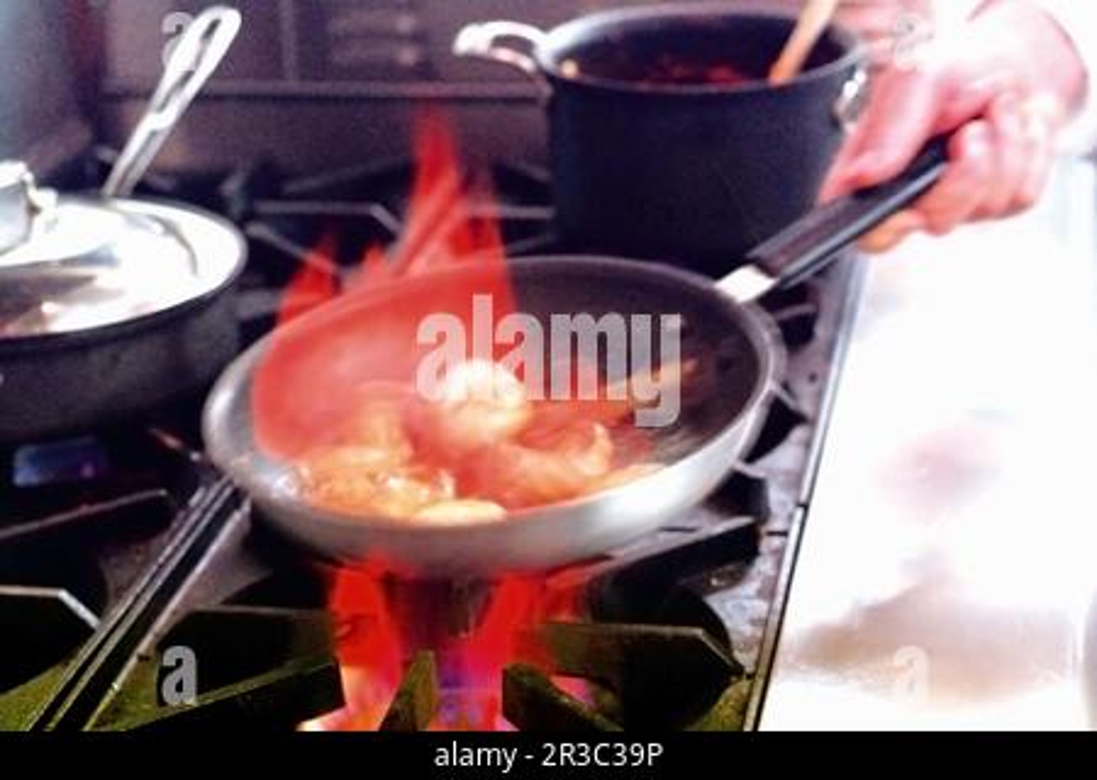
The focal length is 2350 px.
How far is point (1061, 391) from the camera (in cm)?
117.3
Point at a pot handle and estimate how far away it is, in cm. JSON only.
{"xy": [832, 227], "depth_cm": 117.5}
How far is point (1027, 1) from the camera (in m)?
1.29
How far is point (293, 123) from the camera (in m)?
1.46
